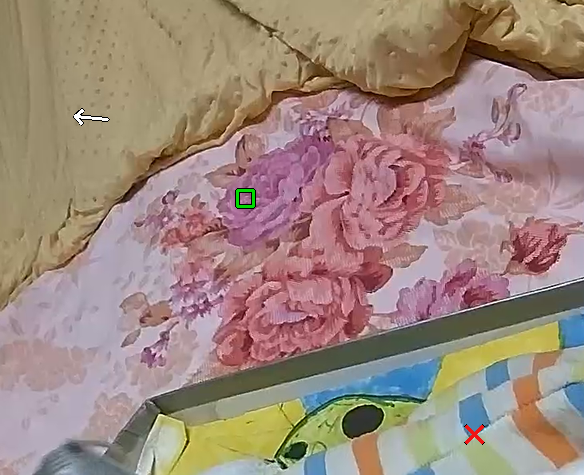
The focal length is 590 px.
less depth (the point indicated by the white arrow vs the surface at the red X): surface at the red X
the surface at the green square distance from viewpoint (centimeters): 57.0
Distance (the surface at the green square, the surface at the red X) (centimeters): 41.3
